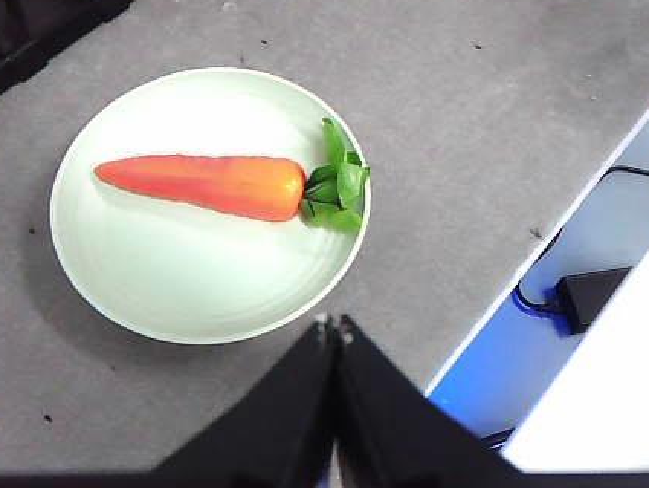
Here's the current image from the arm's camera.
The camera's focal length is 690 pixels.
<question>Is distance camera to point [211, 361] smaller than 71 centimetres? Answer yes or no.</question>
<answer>Yes.</answer>
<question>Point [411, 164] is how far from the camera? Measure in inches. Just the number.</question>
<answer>19</answer>
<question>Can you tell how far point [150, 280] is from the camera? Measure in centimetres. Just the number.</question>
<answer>44</answer>
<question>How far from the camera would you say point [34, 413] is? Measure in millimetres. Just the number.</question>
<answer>410</answer>
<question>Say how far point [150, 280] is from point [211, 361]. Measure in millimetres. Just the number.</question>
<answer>65</answer>
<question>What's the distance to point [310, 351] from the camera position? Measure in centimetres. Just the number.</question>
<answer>11</answer>
